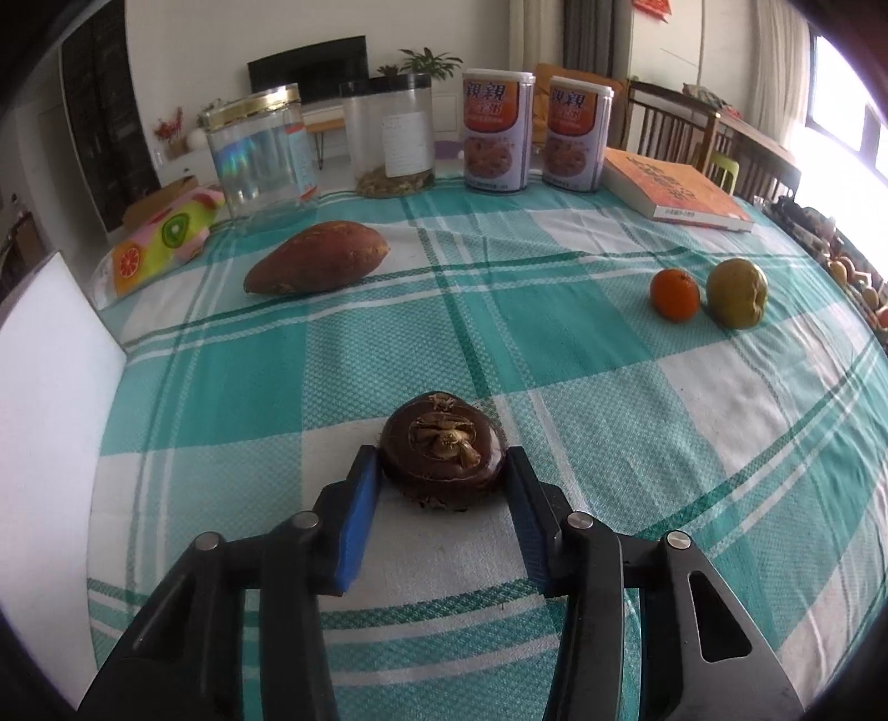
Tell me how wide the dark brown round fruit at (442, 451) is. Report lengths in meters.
0.04 m
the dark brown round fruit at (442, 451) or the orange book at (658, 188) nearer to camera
the dark brown round fruit
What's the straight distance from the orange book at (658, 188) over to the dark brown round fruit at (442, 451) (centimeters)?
35 cm
